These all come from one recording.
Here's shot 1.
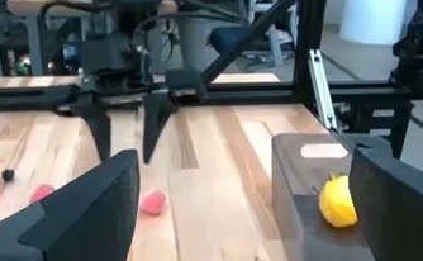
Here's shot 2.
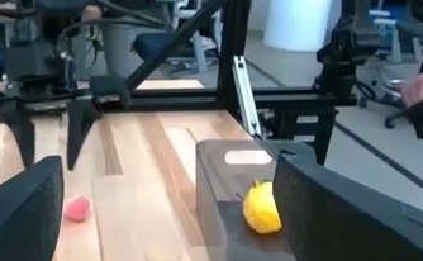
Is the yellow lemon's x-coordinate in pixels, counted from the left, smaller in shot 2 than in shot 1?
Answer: Yes
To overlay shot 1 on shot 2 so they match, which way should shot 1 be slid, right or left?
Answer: Left
